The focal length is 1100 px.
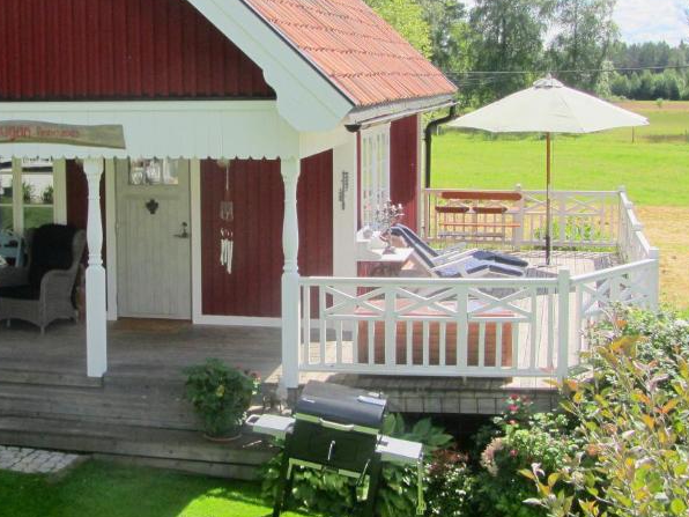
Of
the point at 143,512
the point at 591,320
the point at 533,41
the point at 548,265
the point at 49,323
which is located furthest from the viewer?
the point at 533,41

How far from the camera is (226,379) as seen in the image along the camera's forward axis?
9148 mm

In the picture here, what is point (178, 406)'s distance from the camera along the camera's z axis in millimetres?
9633

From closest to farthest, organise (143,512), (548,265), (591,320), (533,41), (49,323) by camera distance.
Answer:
(143,512) → (591,320) → (49,323) → (548,265) → (533,41)

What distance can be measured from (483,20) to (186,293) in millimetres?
61568

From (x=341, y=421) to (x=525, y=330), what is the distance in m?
4.36

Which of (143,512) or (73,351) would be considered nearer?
(143,512)

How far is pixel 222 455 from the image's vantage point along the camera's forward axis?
30.2 feet

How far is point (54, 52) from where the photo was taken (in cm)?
976

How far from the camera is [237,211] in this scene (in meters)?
11.9

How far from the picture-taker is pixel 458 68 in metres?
74.3

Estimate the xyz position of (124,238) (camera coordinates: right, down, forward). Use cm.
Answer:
(-246, -22, 1212)

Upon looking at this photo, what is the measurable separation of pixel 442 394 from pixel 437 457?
742 millimetres

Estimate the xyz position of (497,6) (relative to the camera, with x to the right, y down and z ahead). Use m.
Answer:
(9.74, -16.06, 70.02)

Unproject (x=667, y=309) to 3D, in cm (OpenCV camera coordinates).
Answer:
(300, 46, 1056)

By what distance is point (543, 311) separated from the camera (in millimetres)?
12920

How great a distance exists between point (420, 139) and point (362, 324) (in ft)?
25.8

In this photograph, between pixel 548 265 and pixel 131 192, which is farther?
pixel 548 265

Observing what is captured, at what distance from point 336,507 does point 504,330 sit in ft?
7.59

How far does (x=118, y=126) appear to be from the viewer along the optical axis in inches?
377

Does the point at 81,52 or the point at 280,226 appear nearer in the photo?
the point at 81,52

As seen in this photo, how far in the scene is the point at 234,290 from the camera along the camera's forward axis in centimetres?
1200

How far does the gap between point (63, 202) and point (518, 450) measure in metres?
6.02
